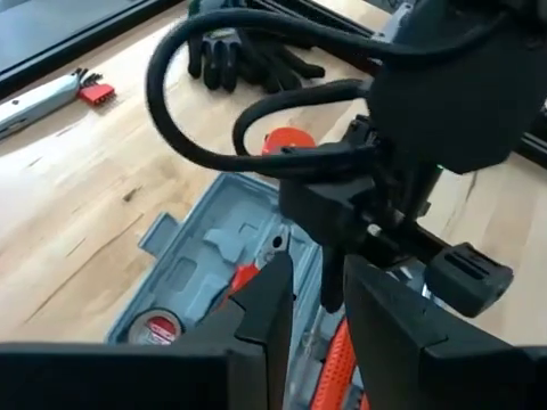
Find the distance between the point at column 470, row 55 and the camera. Give it in inches. Answer: 5.1in
Please report the distance between the lens and the point at column 280, row 279. Give it in inches. Answer: 3.4in
Next, the distance between the point at column 65, row 263 and the point at column 506, row 60. Give it in inches. Answer: 13.9in
Which of the point at column 215, row 248 and the point at column 207, row 91 is at the greater distance from the camera? Answer: the point at column 207, row 91
Need the closer of the point at column 506, row 60 and the point at column 65, row 263 to the camera. Answer: the point at column 506, row 60
Guess how far the point at column 406, row 35 is from the lens. Give it in inches. Answer: 5.4in
What's the straight distance from the point at column 280, row 279 over to the point at column 207, row 91? Give it in inches. Answer: 17.1in
